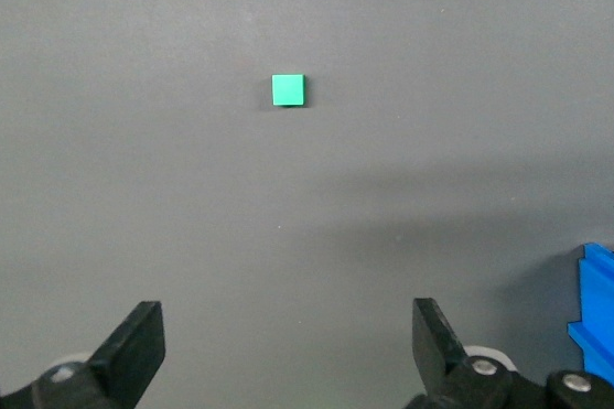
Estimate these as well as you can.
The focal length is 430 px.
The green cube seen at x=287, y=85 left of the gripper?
yes
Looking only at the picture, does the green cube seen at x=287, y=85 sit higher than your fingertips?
yes
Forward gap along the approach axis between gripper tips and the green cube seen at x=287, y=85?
36cm
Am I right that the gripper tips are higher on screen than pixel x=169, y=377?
yes
